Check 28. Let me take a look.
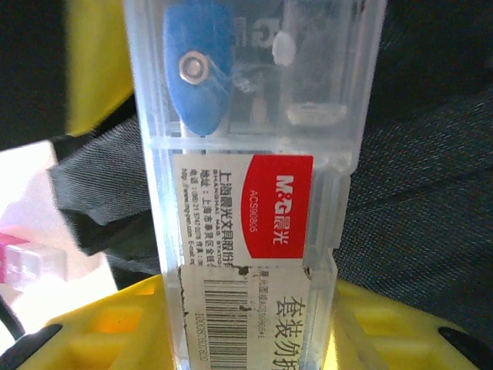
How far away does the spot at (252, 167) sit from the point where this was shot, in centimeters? 6.2
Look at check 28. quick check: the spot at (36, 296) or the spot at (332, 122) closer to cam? spot at (332, 122)
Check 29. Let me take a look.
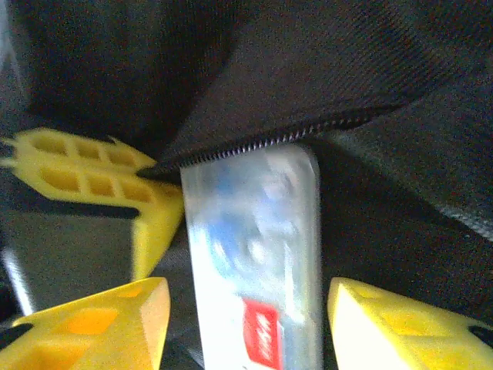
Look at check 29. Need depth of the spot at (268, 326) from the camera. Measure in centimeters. 9.7
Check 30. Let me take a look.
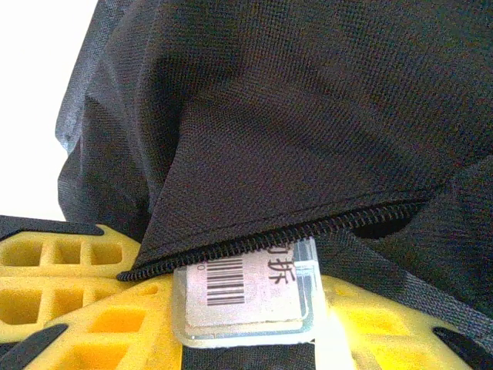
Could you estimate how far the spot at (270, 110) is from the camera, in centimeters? 9.6
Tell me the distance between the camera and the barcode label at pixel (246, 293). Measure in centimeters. 7.9
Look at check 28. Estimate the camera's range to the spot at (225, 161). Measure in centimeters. 6.1
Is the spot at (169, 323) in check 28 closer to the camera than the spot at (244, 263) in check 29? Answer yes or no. yes
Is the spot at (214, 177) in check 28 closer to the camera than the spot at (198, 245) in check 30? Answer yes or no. yes
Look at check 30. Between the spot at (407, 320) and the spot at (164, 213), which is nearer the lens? spot at (407, 320)
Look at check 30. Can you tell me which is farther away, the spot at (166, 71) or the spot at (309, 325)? spot at (166, 71)
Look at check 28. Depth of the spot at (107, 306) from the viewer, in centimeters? 7.2
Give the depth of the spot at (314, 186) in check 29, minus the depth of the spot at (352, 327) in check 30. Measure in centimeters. 2.1
